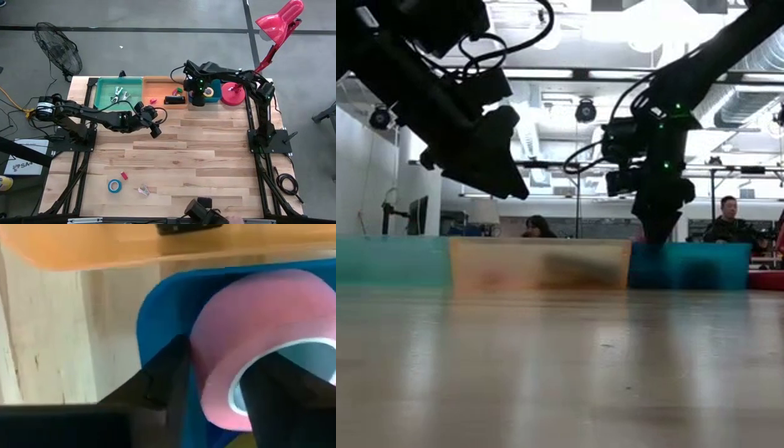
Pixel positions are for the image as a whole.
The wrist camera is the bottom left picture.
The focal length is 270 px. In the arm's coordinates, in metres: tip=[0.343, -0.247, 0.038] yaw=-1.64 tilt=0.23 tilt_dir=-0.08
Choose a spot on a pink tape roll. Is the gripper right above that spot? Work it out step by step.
Pink tape roll: at (286, 331)
Spot straight below the gripper: (215, 344)
Error right in the image ≈ 0.018 m
Error up in the image ≈ 0.012 m
Image right, in the arm's axes = (cos(yaw), sin(yaw)) = (cos(-1.64), sin(-1.64)) = (-0.069, -0.998)
Image up, in the arm's axes = (-sin(yaw), cos(yaw)) = (0.998, -0.069)
Move = error right * image right + error up * image up = 0.018 * (-0.069, -0.998) + 0.012 * (0.998, -0.069) = (0.011, -0.019) m
Goal = tip + move = (0.343, -0.247) + (0.011, -0.019) = (0.354, -0.266) m
Length of the move = sqrt(0.011^2 + (-0.019)^2) = 0.022 m
Lined up (within 0.02 m)? 0.022 >= 0.02, so no
